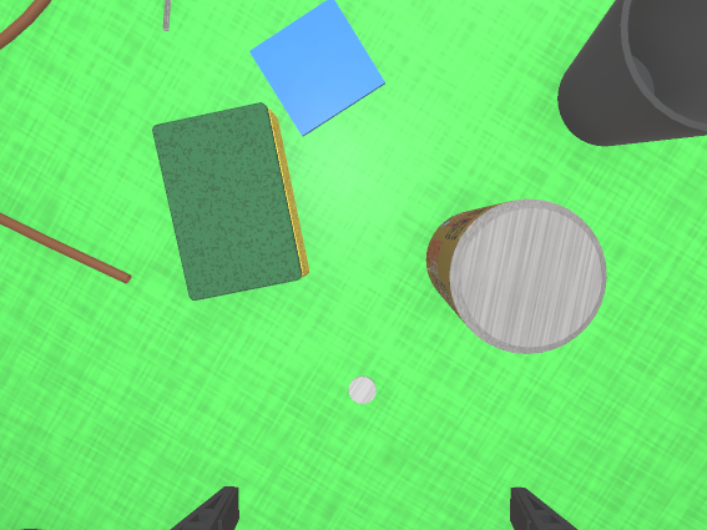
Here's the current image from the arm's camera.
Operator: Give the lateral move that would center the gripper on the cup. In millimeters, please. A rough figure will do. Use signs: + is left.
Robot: -180
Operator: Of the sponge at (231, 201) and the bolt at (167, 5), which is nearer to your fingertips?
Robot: sponge
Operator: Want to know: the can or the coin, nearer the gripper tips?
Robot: can
